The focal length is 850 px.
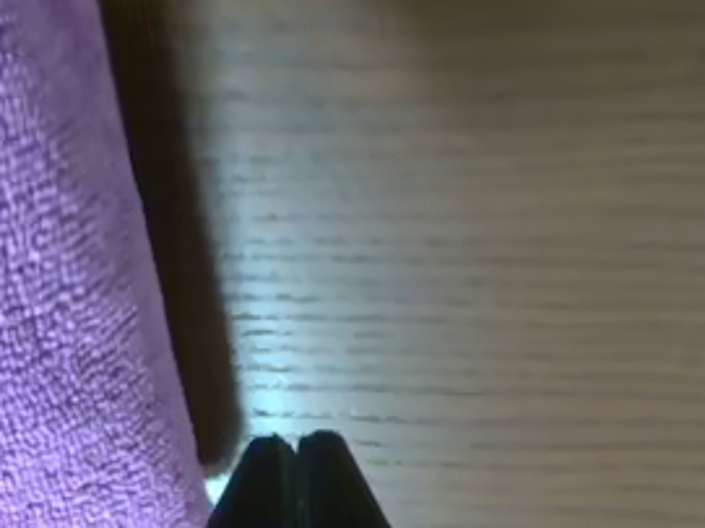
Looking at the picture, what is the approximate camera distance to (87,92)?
4.42 inches

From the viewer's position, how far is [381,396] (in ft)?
0.520

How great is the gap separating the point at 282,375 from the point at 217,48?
6.1 cm

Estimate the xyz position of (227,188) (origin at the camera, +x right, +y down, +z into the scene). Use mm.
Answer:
(-21, -13, 140)

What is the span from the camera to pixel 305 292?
149 mm

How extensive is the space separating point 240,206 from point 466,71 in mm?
43

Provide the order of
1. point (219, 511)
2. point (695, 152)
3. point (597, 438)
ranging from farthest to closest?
point (597, 438) → point (695, 152) → point (219, 511)

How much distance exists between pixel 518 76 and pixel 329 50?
30 mm

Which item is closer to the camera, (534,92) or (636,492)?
(534,92)

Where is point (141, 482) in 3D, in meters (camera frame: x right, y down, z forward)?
(-0.034, 0.035, 0.138)

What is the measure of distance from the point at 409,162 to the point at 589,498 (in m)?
0.077

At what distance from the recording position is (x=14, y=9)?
9.9cm

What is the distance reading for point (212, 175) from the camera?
13.9 centimetres

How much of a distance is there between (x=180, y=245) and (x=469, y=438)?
0.212ft

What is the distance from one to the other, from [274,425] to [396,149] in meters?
0.059

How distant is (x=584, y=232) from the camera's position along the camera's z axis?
0.472 feet

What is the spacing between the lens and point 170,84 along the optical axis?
132 millimetres

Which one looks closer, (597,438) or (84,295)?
(84,295)

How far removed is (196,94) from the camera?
5.22 inches

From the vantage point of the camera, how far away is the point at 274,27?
0.419 feet

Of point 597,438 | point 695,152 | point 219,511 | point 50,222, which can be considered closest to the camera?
point 219,511

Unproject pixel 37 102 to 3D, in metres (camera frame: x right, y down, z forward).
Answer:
(-0.041, -0.021, 0.106)

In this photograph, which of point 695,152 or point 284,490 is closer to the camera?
point 284,490
